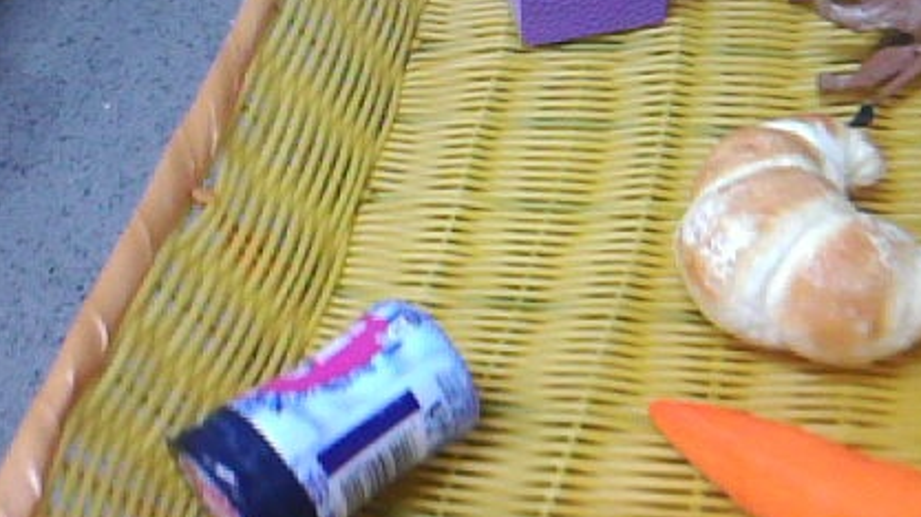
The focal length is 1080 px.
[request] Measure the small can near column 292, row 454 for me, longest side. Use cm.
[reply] 8.2 cm
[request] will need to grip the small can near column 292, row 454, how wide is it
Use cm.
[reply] 4.1 cm
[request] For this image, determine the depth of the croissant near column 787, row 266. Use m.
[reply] 0.321 m
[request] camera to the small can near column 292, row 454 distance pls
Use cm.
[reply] 28.7 cm
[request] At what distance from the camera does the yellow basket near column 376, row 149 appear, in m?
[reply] 0.427 m
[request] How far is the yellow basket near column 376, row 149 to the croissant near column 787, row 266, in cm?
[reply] 17.4 cm
